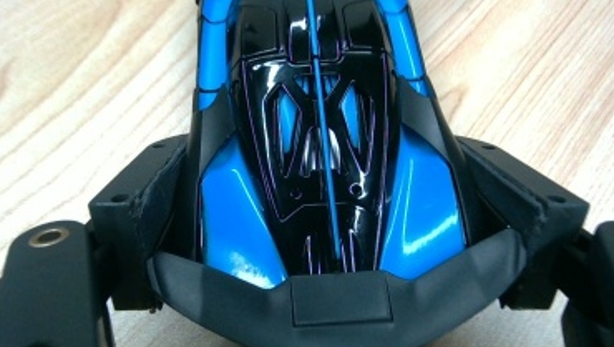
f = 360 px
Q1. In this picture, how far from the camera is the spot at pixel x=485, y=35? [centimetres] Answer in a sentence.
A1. It's 13.8 cm away.

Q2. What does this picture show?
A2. A shiny blue and black toy car sits on a light wood-grain surface, with black gripper parts around it.

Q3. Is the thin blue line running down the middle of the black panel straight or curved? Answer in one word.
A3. Straight

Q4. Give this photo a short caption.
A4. Toy car in a robot gripper

